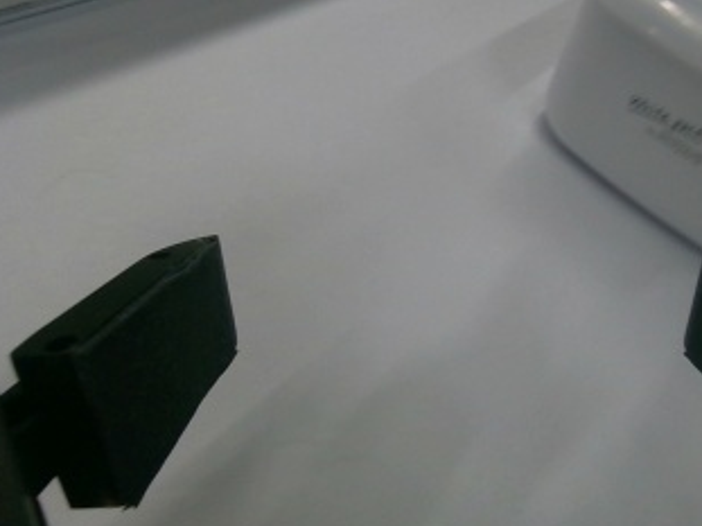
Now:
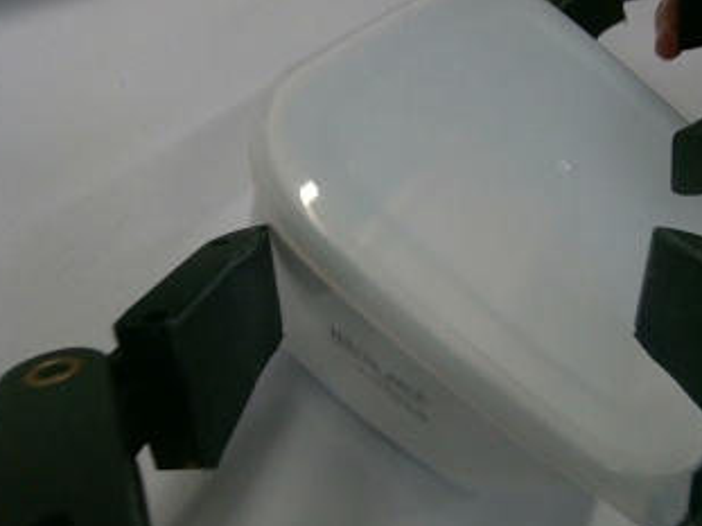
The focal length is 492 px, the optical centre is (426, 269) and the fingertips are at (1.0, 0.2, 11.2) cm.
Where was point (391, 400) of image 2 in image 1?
[669, 152]
